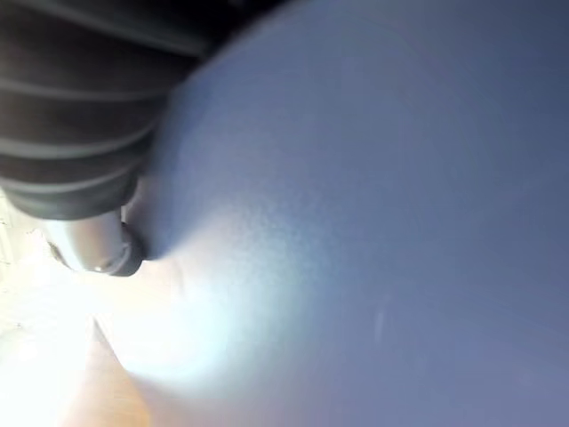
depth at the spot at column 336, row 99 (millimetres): 41
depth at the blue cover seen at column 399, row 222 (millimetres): 43
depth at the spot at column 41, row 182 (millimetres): 62
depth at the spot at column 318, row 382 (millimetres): 68
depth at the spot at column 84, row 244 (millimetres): 83
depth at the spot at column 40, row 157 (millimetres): 61
